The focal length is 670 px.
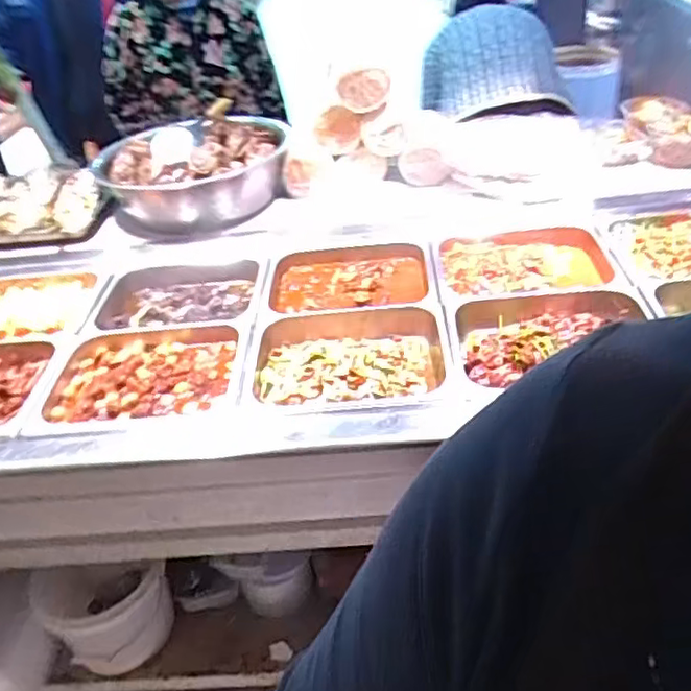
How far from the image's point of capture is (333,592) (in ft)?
4.313

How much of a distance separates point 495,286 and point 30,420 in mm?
820

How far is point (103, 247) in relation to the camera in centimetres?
146.7

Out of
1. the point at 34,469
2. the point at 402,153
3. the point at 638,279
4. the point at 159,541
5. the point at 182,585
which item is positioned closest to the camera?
the point at 34,469

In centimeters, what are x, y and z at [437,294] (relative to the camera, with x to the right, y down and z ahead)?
(16.6, -9.1, 120.7)

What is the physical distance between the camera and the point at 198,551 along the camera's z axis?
3.425 feet

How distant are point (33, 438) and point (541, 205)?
3.513ft

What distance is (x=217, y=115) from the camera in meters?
1.620

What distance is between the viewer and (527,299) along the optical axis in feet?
3.803

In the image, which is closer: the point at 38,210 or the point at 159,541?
the point at 159,541

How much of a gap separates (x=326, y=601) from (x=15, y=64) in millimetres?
1638

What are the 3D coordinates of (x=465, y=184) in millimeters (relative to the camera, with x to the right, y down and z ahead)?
(268, -361, 1500)

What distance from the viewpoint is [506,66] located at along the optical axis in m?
1.906

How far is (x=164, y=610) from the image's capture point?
1230 mm

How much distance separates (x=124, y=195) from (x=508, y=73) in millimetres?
1128

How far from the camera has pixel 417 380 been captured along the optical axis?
108.9cm

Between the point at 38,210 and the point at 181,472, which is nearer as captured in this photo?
the point at 181,472

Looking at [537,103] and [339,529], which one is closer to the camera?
[339,529]

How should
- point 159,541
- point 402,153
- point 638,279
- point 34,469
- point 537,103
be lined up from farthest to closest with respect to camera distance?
point 537,103, point 402,153, point 638,279, point 159,541, point 34,469

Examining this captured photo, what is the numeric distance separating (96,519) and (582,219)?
1.127m

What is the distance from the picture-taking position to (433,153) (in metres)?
1.548

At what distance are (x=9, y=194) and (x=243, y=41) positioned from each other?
83.9 centimetres

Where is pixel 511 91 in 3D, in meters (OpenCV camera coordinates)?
(0.461, -0.704, 1.855)
